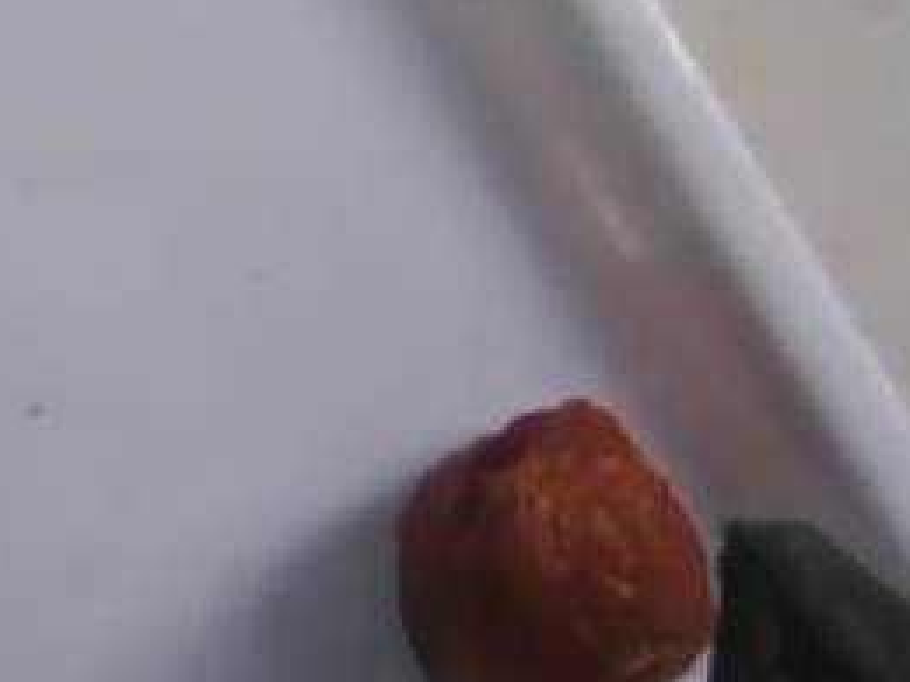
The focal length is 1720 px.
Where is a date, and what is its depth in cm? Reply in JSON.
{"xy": [554, 571], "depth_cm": 12.9}
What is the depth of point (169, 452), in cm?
15.0
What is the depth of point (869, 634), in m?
0.098
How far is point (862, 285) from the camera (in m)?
0.151
